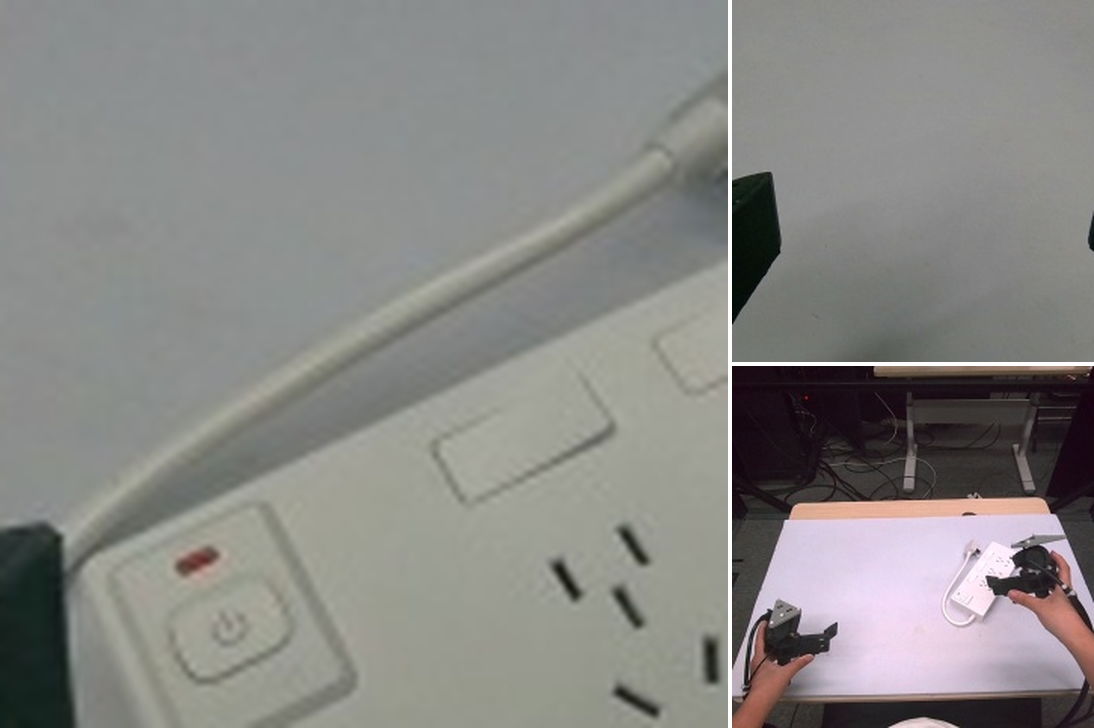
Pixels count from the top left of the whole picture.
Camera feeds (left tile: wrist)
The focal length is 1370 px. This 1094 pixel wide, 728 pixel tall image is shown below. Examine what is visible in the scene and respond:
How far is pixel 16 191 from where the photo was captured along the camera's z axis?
0.307 meters

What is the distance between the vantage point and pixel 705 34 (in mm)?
312

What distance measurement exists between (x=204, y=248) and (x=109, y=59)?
60mm

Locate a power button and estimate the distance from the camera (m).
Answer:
(229,637), 0.215 m

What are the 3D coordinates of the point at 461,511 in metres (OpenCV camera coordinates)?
(0.017, 0.025, 0.225)

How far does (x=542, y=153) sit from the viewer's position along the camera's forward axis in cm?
29.8

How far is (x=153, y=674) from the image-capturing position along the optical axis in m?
0.215

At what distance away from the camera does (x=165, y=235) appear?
296 mm

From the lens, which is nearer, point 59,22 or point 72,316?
point 72,316

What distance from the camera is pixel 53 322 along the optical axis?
0.941ft

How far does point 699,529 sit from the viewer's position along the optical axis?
0.218 meters

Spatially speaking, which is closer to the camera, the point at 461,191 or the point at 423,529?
the point at 423,529

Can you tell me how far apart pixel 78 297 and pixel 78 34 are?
2.94 inches

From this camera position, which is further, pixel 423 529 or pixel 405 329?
pixel 405 329

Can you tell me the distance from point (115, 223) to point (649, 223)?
0.368ft

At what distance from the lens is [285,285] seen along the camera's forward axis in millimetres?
285

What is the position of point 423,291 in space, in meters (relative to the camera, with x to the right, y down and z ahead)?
(0.012, -0.013, 0.250)

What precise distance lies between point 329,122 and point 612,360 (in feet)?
0.333
